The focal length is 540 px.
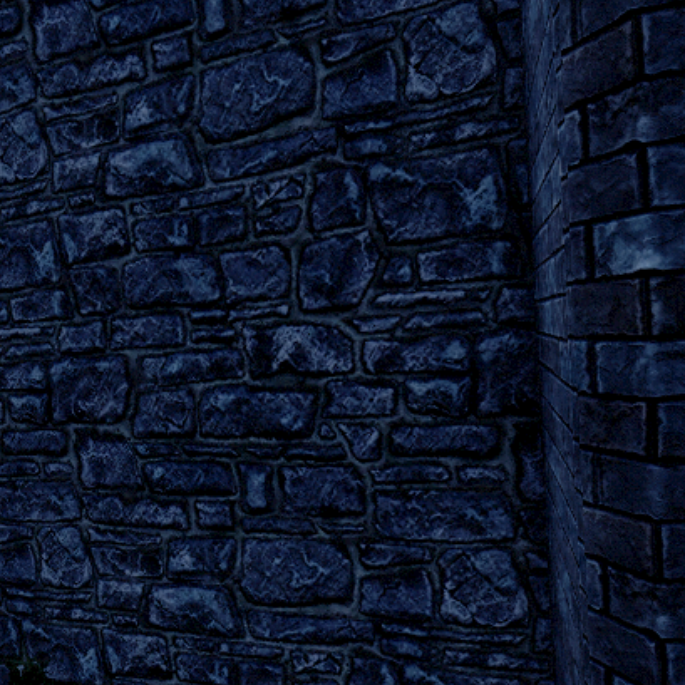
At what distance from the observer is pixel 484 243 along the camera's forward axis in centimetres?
353

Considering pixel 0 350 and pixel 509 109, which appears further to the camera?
pixel 0 350

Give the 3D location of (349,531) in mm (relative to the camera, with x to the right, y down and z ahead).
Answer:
(37, 1372, 3831)

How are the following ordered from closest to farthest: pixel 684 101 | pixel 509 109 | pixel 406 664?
pixel 684 101 < pixel 509 109 < pixel 406 664

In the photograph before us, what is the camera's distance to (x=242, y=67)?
3.88 m

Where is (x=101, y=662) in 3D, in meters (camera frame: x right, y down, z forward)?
(-2.10, 2.78, 4.43)

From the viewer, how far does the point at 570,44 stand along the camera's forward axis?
1814mm

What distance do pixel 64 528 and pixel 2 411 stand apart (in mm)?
1181

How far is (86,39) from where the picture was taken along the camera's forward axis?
13.7ft

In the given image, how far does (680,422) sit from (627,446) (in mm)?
163

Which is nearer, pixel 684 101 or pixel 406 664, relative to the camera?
pixel 684 101

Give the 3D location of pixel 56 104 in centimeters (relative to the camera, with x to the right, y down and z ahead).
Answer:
(-234, -192, 428)

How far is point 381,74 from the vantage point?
11.9 ft

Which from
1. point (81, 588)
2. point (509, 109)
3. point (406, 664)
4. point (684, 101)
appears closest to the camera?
point (684, 101)

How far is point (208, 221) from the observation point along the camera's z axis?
400 centimetres

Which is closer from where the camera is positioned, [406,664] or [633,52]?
[633,52]

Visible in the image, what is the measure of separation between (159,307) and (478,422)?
252cm

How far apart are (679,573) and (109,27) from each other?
16.0 feet

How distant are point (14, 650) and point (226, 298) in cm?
390

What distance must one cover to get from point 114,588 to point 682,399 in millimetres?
4433

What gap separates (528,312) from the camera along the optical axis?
3.48 m

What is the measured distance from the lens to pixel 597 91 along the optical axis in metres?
1.75

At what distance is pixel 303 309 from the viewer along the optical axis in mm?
3841
